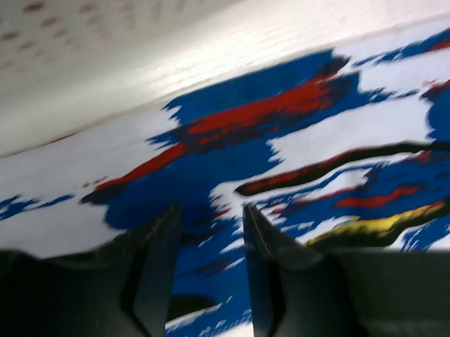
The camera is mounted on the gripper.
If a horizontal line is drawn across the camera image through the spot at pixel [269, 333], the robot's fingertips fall above it.
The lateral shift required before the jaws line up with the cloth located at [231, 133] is 1.2 cm right.
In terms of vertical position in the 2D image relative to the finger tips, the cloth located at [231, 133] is further up.
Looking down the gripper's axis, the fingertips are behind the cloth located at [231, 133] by 3.6 cm.
